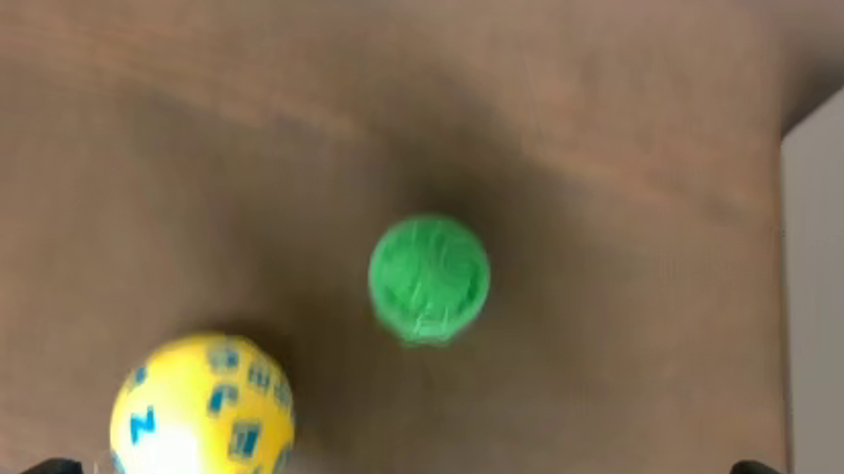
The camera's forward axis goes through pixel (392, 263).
1. From the gripper camera's point of view, where exactly is the yellow ball? Please answer with x, y, z in cm using the axes x right, y down, z forward.
[-6.3, 4.6, 22.2]
2. in camera coordinates (x right, y down, z forward), what is the position of the green toy? use cm.
[1.6, -0.1, 28.3]
